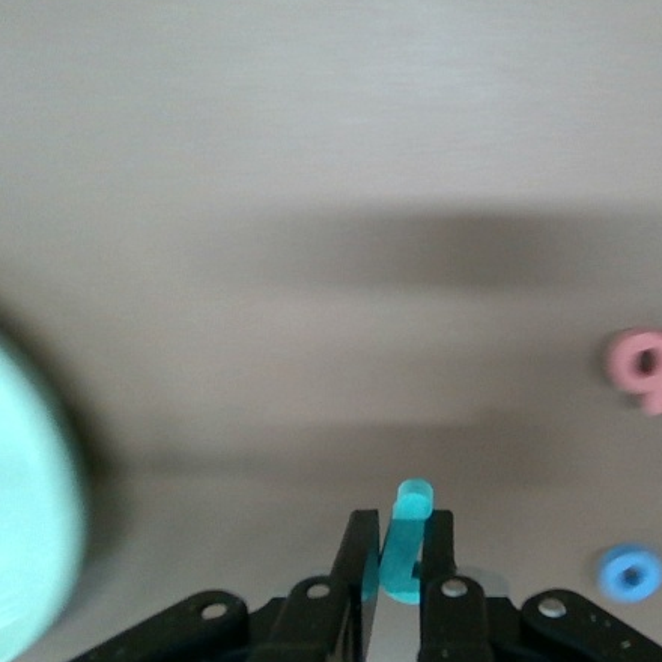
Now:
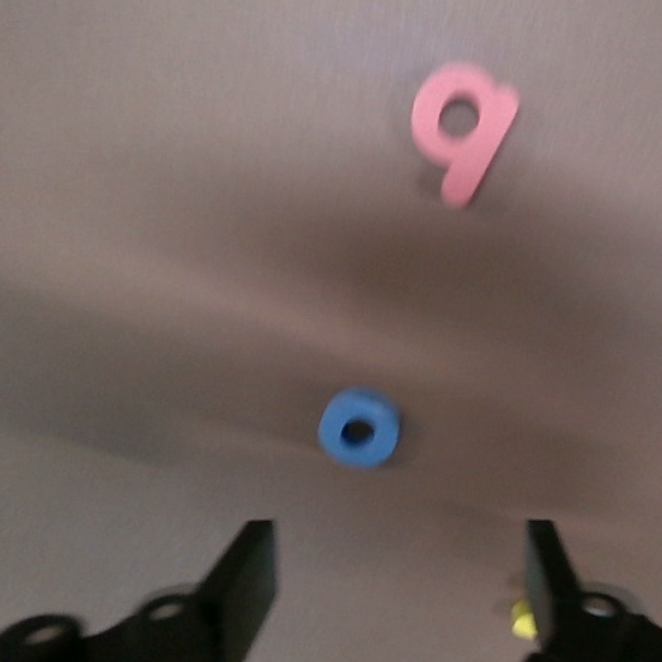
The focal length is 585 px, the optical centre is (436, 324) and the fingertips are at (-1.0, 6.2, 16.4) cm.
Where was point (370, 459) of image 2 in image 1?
[651, 593]
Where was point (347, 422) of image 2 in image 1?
[624, 570]
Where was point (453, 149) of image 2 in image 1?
[649, 383]
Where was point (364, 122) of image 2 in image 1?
[571, 371]
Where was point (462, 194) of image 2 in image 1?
out of view
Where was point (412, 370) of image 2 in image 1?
[661, 522]
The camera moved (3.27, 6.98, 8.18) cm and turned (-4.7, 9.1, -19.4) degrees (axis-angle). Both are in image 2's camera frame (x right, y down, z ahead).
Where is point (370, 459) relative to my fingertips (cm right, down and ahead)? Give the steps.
Same point in image 1: (651, 593)
Lens distortion: small
Corrected for the turn = (651, 593) rotated by (4.7, -9.1, 19.4) degrees = (461, 567)
Shift in y = 567 - 459 = 108 px
Pixels from centre = 567 - 324 = 243 px
Depth = (focal length * move down - pixels from centre * move ahead) / shift = (585 * 6.98 - 243 * 8.18) / 108 = (4083.3 - 1987.74) / 108 = 2095.56 / 108 = 19.4 cm
Right of the camera = (x - centre x) * depth / focal length = (370 - 436) * 19.4 / 585 = -2.2 cm
Down from the camera = (y - centre y) * depth / focal length = (459 - 324) * 19.4 / 585 = 4.5 cm
Offset = (right, down, depth) - fingertips = (-2.2, 4.5, 19.4) - (-1.0, 6.2, 16.4) = (-1.2, -1.7, 3.0) cm
Would closing now pinch that exact spot? no
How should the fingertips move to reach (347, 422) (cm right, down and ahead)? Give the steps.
Same point in image 1: (624, 570)
Lens distortion: small
Corrected for the turn = (624, 570) rotated by (4.7, -9.1, 19.4) degrees = (445, 541)
Shift in y = 541 - 422 = 119 px
Pixels from centre = 541 - 324 = 217 px
Depth = (focal length * move down - pixels from centre * move ahead) / shift = (585 * 6.98 - 217 * 8.18) / 119 = (4083.3 - 1775.06) / 119 = 2308.24 / 119 = 19.4 cm
Right of the camera = (x - centre x) * depth / focal length = (347 - 436) * 19.4 / 585 = -3.0 cm
Down from the camera = (y - centre y) * depth / focal length = (422 - 324) * 19.4 / 585 = 3.2 cm
Offset = (right, down, depth) - fingertips = (-3.0, 3.2, 19.4) - (-1.0, 6.2, 16.4) = (-2.0, -3.0, 3.0) cm
Would closing now pinch that exact spot? no
